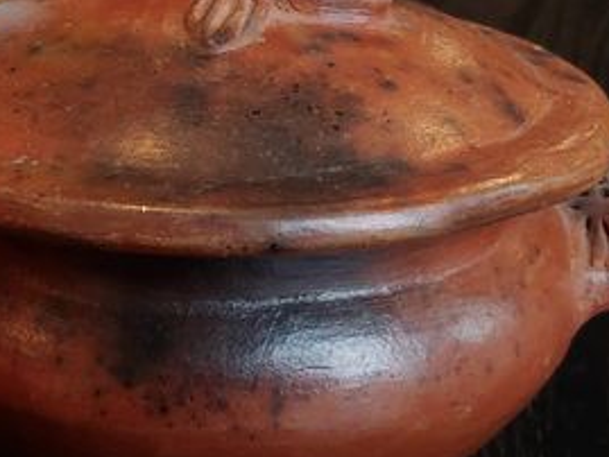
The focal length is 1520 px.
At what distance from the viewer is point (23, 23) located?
494 millimetres

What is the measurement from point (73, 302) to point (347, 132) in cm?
10

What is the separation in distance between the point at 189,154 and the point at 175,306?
45 millimetres

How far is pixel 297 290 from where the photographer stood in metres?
0.45

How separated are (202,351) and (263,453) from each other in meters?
0.04

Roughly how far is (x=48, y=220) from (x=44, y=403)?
69 mm

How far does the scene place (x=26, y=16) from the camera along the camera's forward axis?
19.6 inches

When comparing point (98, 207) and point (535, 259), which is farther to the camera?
point (535, 259)

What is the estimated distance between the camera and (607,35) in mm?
1177

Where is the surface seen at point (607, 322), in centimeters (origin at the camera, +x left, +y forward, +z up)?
(-15, 75, -5)

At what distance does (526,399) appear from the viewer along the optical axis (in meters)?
0.52

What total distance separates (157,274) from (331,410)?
0.22ft

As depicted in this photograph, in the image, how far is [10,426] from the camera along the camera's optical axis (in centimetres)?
47

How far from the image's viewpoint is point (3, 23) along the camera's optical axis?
50 cm

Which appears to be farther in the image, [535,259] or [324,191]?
[535,259]

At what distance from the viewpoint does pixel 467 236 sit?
470mm

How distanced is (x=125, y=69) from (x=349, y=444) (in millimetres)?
133

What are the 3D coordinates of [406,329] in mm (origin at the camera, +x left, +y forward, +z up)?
(-31, 463, -31)

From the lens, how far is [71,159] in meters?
0.43

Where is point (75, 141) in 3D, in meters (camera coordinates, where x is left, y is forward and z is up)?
(0.07, 0.44, 0.03)
